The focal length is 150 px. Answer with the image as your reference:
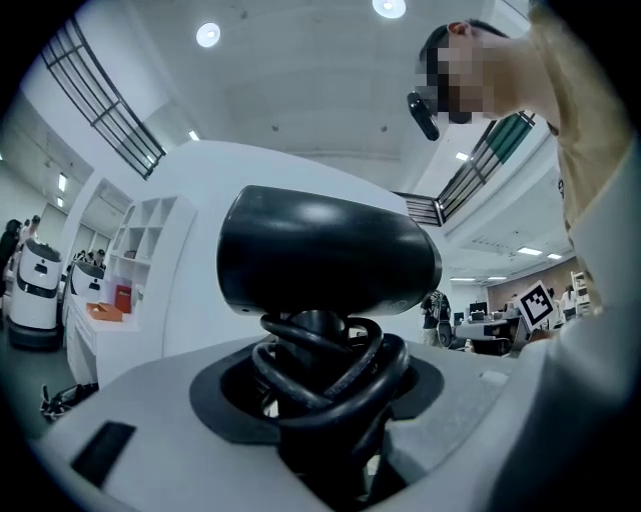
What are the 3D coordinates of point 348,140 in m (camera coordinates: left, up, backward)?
(-0.784, 3.315, -3.637)

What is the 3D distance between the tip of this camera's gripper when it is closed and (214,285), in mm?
1175

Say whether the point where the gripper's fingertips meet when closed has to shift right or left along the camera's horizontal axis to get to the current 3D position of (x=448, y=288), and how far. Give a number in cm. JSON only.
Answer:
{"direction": "right", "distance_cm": 304.0}

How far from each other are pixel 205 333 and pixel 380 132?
5180mm

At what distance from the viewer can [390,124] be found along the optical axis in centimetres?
297.3

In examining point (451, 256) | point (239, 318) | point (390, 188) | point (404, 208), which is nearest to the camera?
point (239, 318)

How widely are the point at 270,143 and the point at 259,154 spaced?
345.7 centimetres

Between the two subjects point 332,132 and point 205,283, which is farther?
point 332,132

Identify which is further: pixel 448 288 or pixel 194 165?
pixel 448 288

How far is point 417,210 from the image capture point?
108.05 inches

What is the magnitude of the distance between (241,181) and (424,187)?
504.4 cm

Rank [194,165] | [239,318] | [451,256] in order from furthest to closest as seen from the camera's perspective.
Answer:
[451,256] → [194,165] → [239,318]

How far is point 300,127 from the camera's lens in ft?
11.349

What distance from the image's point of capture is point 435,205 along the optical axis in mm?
2817

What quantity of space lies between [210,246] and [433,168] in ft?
17.570

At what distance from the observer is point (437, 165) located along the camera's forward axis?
328.6 centimetres

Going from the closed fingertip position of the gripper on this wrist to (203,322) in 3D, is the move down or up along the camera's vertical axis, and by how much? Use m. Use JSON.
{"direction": "down", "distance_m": 0.421}

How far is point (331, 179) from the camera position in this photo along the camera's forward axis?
49.34 inches

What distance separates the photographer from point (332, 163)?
437.9 cm

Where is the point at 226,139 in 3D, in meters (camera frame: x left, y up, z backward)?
(2.814, 3.549, -3.441)

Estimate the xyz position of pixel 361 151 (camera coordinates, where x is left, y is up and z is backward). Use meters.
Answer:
(-1.198, 3.118, -3.853)

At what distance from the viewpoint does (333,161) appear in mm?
4305

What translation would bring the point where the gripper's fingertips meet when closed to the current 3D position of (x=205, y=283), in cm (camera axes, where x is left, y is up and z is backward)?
(87.7, -14.9, -87.1)

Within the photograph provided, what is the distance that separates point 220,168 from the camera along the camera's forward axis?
1.427 meters

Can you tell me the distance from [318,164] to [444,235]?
285.8cm

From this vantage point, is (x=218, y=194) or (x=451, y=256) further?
(x=451, y=256)

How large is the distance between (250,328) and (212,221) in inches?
38.57
